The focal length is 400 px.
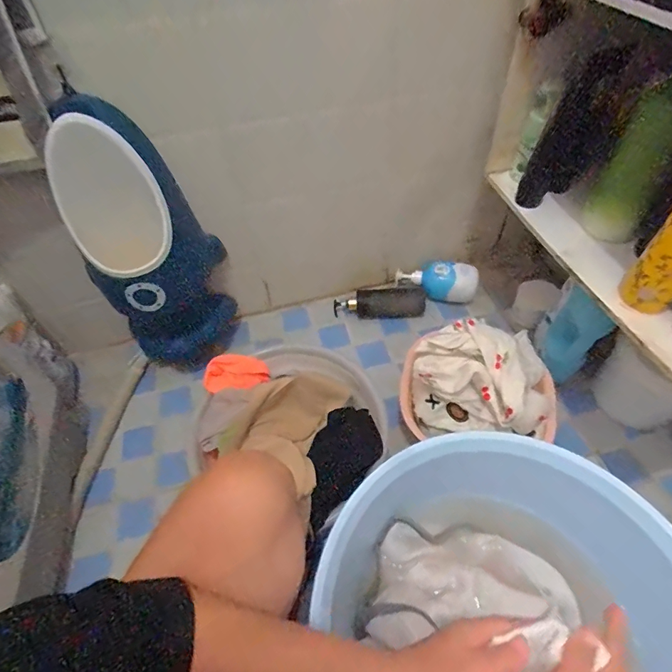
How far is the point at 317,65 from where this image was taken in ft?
2.281

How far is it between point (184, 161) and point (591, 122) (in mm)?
656

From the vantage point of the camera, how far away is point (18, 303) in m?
0.813

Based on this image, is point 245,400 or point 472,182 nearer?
point 245,400

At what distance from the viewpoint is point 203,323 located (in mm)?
977

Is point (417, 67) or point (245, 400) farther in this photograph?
point (417, 67)

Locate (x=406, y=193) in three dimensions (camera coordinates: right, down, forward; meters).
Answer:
(0.171, -0.342, 0.973)

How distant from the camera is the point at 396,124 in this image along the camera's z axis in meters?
0.867

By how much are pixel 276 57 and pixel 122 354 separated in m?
0.687

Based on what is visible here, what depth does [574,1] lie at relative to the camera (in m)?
0.562

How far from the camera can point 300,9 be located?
1.961 feet

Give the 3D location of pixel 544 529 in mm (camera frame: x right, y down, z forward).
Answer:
(269, 251, 522)

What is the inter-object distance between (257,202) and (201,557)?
2.180 feet

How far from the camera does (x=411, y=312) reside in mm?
1025

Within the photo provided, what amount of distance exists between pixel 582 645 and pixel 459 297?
2.487 ft

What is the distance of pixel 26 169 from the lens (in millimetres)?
627

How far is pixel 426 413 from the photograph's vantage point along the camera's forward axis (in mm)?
749

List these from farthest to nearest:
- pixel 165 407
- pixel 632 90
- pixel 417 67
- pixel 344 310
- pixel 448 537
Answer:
pixel 344 310
pixel 165 407
pixel 417 67
pixel 632 90
pixel 448 537

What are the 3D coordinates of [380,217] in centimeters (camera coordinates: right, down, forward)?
(10.9, -28.8, 98.2)

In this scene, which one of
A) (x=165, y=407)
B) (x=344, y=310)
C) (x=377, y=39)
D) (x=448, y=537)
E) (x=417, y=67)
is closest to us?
(x=448, y=537)

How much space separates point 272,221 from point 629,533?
2.604 feet

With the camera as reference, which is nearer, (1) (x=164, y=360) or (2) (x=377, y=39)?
(2) (x=377, y=39)

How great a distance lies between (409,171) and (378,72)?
0.747 feet
